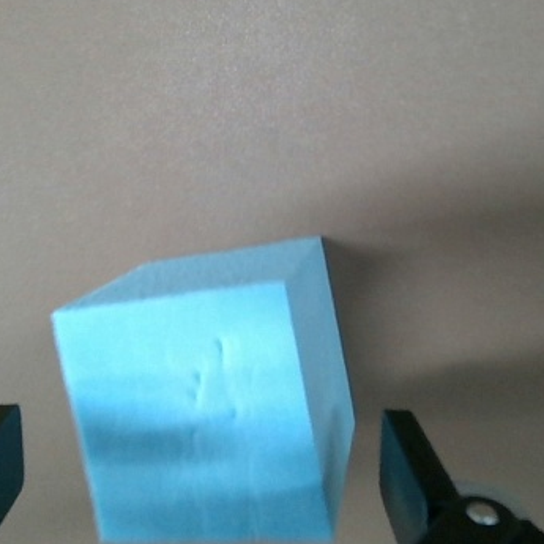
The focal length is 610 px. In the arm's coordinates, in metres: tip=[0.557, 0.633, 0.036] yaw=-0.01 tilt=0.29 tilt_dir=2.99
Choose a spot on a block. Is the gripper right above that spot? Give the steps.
Block: pixel (205, 410)
Spot straight below the gripper: (206, 421)
Offset right in the picture: about 0.012 m
Offset up in the picture: about 0.017 m
Picture right, in the arm's axes = (cos(yaw), sin(yaw)) = (cos(-0.01), sin(-0.01)) = (1.000, -0.010)
Picture up, in the arm's axes = (-sin(yaw), cos(yaw)) = (0.010, 1.000)
Move = offset right * picture right + offset up * picture up = 0.012 * (1.000, -0.010) + 0.017 * (0.010, 1.000) = (0.012, 0.017) m
New position = tip + move = (0.557, 0.633) + (0.012, 0.017) = (0.569, 0.650) m
Length of the move = sqrt(0.012^2 + 0.017^2) = 0.021 m
Lined up (within 0.02 m)? 0.021 >= 0.02, so no
